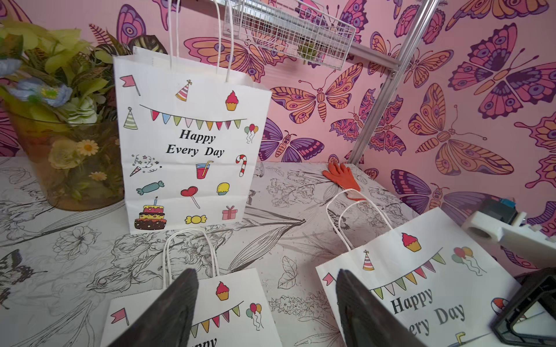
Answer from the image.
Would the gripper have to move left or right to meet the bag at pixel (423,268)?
Right
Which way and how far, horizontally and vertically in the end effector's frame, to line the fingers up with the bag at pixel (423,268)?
Right by 0.215 m, down by 0.147 m
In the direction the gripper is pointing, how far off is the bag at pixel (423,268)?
0.120 m
